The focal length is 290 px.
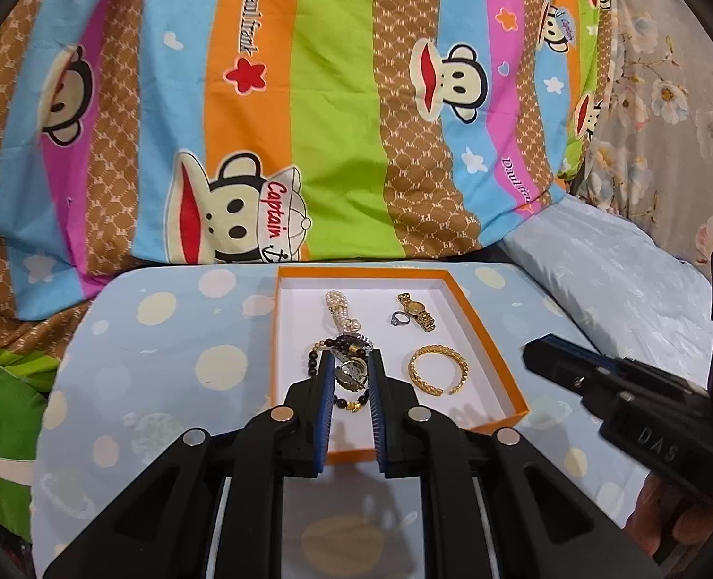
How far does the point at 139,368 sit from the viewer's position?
21.1 cm

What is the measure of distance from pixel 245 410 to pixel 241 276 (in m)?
0.175

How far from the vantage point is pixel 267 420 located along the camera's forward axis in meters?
0.076

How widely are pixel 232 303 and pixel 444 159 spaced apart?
0.415 metres

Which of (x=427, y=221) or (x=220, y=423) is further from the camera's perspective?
(x=427, y=221)

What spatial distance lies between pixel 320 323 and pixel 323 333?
1.4 cm

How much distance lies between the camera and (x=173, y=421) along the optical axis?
0.602ft

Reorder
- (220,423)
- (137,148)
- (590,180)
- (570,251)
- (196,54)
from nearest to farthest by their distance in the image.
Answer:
(220,423) → (196,54) → (137,148) → (570,251) → (590,180)

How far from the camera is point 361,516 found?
0.155 m

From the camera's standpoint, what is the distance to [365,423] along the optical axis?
21.5 centimetres

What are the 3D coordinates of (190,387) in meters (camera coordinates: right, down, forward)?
(-0.142, 0.085, 0.212)

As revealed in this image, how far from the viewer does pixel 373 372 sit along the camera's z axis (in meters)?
0.106

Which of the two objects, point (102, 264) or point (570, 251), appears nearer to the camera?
point (102, 264)

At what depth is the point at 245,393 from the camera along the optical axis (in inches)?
8.65

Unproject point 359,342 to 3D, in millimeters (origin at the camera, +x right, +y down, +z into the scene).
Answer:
(3, 48, 260)

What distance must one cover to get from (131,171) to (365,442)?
1.530 ft

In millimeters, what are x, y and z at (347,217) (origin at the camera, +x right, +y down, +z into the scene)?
(-14, -111, 440)

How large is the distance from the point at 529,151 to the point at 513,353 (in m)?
0.560

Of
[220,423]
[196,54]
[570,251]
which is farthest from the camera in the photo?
[570,251]

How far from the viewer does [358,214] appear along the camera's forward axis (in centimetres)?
44.8

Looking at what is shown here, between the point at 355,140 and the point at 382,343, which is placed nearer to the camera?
the point at 382,343

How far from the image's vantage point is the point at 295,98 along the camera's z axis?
0.366 m

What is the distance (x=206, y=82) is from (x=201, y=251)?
0.812ft
